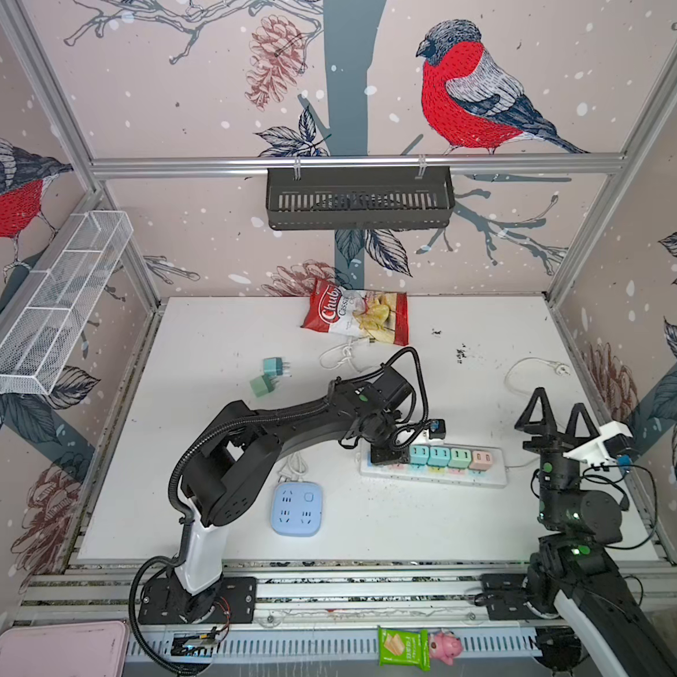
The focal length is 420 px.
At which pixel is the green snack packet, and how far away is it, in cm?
(395, 648), 69.0 cm
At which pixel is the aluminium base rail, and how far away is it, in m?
(302, 619), 0.733 m
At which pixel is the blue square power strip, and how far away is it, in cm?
(296, 510), 82.6 cm
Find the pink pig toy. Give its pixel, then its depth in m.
(444, 646), 0.682 m
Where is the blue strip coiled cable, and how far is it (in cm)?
(287, 473), 88.8 cm
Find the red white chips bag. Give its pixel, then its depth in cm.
(384, 317), 115.3 cm
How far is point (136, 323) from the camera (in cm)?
121.2
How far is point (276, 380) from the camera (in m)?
1.048
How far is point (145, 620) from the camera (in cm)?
72.9
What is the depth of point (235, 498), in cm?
49.0
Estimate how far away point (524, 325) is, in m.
1.169
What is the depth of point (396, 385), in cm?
72.4
